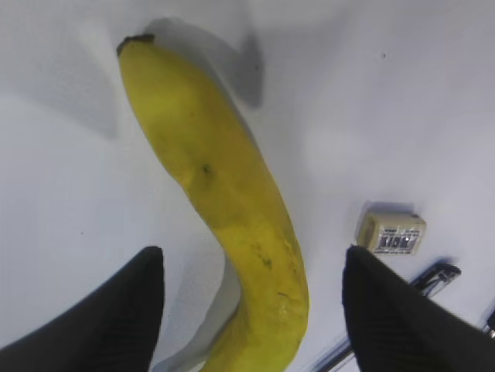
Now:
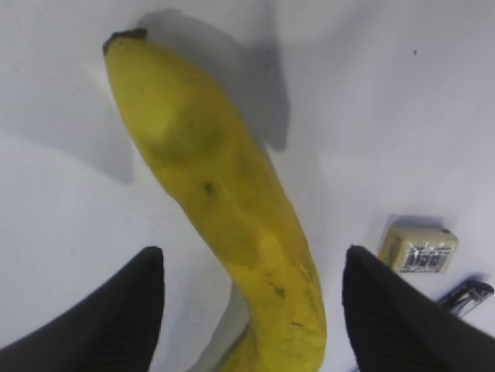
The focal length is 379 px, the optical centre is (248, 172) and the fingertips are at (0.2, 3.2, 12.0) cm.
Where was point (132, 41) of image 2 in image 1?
[142, 45]
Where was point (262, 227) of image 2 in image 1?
[252, 205]
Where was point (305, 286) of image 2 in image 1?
[289, 259]
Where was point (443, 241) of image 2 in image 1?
[413, 225]
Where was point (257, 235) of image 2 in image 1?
[247, 212]
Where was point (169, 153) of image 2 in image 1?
[173, 140]
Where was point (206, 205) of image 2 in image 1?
[203, 184]
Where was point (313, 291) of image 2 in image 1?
[296, 264]
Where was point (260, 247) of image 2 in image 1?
[250, 223]
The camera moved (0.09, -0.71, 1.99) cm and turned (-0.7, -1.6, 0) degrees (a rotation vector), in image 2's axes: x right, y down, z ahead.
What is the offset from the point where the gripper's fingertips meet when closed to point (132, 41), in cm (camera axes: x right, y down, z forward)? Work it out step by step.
In image 1: (142, 45)
Lens distortion: small
Without the rotation = (142, 45) rotated by (0.7, 1.6, 0) degrees = (153, 41)
Disparity in x = 153 - 132 = 21 px
Pixels from centre = 153 - 248 = -95 px
Depth = (focal length * move right - pixels from centre * move ahead) / disparity = (379 * 0.09 - (-95) * 1.99) / 21 = (34.11 - (-189.05)) / 21 = 223.16 / 21 = 10.6 cm
Right of the camera = (x - centre x) * depth / focal length = (132 - 248) * 10.6 / 379 = -3.2 cm
Down from the camera = (y - centre y) * depth / focal length = (41 - 172) * 10.6 / 379 = -3.7 cm
From the fingertips = (right, down, depth) - fingertips = (-3.2, -3.7, 10.6) - (0.2, 3.2, 12.0) = (-3.4, -6.9, -1.4) cm
Between the fingers? no
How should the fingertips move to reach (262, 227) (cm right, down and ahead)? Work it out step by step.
In image 1: (252, 205)
Lens distortion: small
Without the rotation = (252, 205) rotated by (0.7, 1.6, 0) degrees = (263, 200)
Disparity in y = 200 - 227 = -27 px
Pixels from centre = 200 - 172 = 28 px
Depth = (focal length * move down - pixels from centre * move ahead) / disparity = (379 * (-0.71) - 28 * 1.99) / (-27) = (-269.09 - 55.72) / (-27) = -324.81 / (-27) = 12.0 cm
Right of the camera = (x - centre x) * depth / focal length = (262 - 248) * 12.0 / 379 = 0.4 cm
Down from the camera = (y - centre y) * depth / focal length = (227 - 172) * 12.0 / 379 = 1.7 cm
From the fingertips = (right, down, depth) - fingertips = (0.4, 1.7, 12.0) - (0.2, 3.2, 12.0) = (0.2, -1.5, 0.0) cm
Between the fingers? maybe
